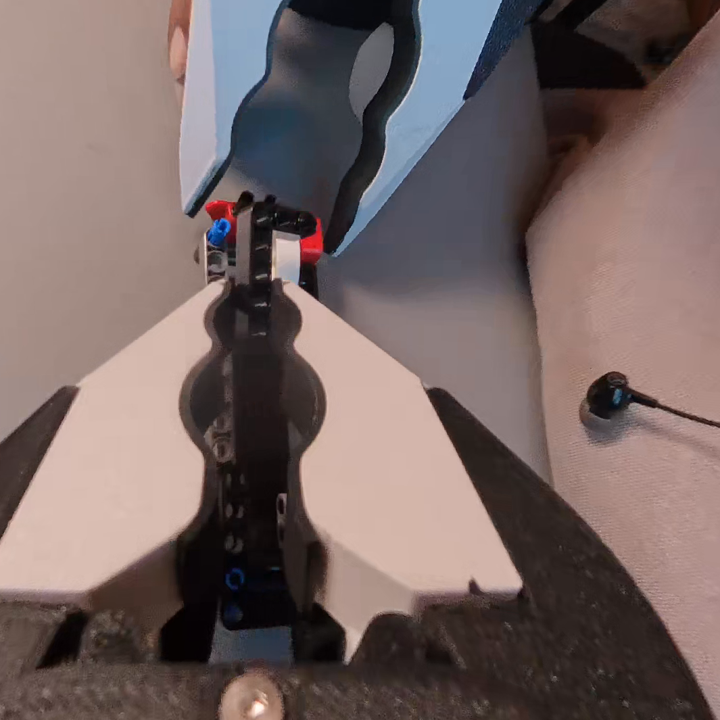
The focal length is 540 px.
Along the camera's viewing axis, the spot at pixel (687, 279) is 21 cm out.
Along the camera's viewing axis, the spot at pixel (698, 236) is 21 cm out.
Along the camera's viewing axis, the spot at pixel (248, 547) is 15 cm out.
